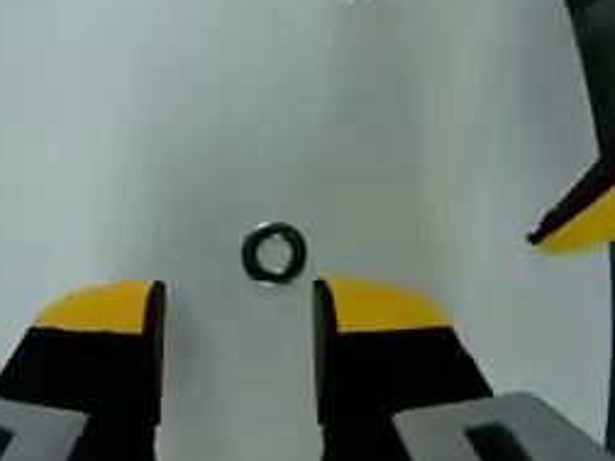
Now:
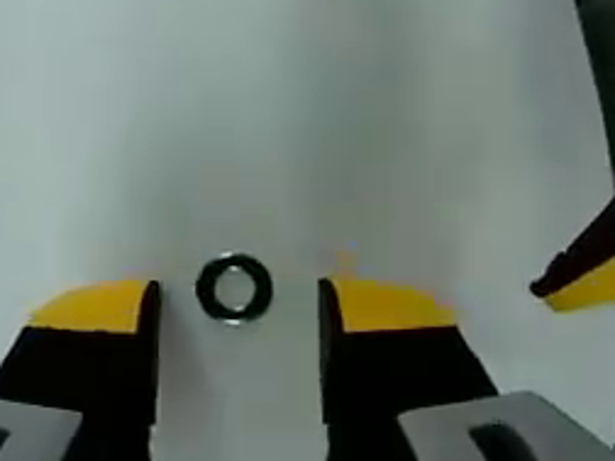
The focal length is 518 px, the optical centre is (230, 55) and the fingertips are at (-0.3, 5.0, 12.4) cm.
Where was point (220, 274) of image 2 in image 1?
[261, 242]
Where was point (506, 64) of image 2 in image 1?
[507, 69]
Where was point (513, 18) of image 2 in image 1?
[515, 29]
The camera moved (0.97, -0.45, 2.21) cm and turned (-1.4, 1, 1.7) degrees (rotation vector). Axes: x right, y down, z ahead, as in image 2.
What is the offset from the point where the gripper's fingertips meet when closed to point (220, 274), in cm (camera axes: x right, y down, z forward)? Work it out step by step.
In image 1: (261, 242)
Lens distortion: too large to triangulate
Depth ≈ 12.8 cm
Right of the camera ≈ -0.3 cm
Down from the camera ≈ 5.8 cm
From the fingertips = (right, down, depth) − fingertips = (-0.3, 5.8, 12.8) − (-0.3, 5.0, 12.4) = (0.0, 0.8, 0.4) cm
Between the fingers? yes
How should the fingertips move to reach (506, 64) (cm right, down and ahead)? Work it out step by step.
In image 1: (507, 69)
Lens distortion: large, but it has little effect on this depth
With the camera's turn undone = (507, 69) rotated by (1.4, -1, -1.7) degrees = (496, 48)
Parallax in y = 48 − 64 = -16 px
Pixels from centre = 48 − 55 = -7 px
Depth = (focal length × move down − pixels from centre × move ahead) / parallax = (518 × (-0.45) − (-7) × 2.21) / (-16) = (-233.1 − (-15.47)) / (-16) = -217.63 / (-16) = 13.6 cm
Right of the camera ≈ 8.1 cm
Down from the camera ≈ 0.3 cm
From the fingertips = (right, down, depth) − fingertips = (8.1, 0.3, 13.6) − (-0.3, 5.0, 12.4) = (8.4, -4.7, 1.2) cm
Between the fingers? no
